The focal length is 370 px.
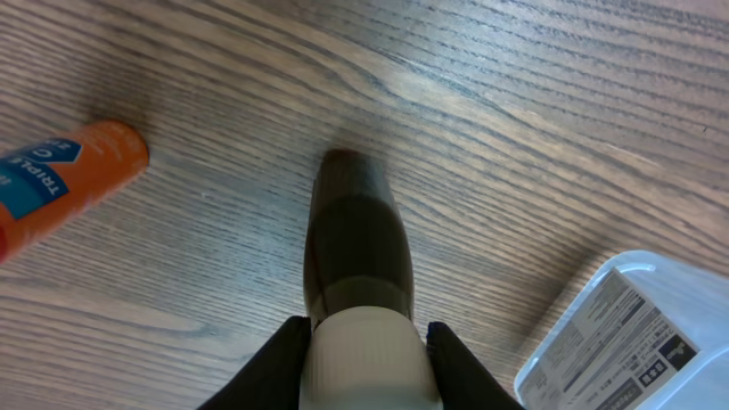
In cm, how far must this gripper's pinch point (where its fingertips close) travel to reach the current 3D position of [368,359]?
2.1

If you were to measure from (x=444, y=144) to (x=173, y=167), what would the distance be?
12.0cm

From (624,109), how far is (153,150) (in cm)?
20.4

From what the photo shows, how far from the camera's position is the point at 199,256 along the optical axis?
7.19 inches

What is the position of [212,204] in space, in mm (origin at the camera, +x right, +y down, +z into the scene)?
(-72, -1, 171)

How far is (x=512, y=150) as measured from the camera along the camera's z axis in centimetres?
16.4

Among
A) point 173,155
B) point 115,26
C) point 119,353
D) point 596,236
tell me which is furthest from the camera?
point 119,353

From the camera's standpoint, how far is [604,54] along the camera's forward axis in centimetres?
14.8

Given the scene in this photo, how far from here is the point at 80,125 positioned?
0.510ft

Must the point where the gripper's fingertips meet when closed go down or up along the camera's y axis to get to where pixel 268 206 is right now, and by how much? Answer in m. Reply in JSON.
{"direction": "up", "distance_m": 0.033}

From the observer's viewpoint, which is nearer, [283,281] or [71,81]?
[71,81]

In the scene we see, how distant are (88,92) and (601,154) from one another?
222 mm

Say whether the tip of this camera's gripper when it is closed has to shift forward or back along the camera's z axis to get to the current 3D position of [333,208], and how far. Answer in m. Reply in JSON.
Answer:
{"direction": "forward", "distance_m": 0.029}

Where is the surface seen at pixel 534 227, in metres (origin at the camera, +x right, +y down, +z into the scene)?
(0.082, 0.010, 0.179)

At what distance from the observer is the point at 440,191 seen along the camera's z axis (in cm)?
17.1

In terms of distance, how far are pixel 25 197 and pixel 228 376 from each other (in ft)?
0.506

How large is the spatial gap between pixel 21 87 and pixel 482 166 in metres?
0.195

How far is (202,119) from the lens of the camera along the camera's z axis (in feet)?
0.509

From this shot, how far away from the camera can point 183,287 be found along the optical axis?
0.623ft

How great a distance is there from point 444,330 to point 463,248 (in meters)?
0.103

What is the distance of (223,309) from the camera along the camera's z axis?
196 mm

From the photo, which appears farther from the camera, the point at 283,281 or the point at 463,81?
the point at 283,281

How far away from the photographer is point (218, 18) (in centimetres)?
14.0

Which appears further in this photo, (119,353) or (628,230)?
(119,353)

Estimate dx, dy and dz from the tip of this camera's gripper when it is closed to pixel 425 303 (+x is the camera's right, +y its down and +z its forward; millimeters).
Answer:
(32, 18, 102)

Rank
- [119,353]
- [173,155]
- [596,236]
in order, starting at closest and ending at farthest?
[173,155]
[596,236]
[119,353]

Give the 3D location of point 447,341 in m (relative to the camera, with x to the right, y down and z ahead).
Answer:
(0.017, 0.029, 0.079)
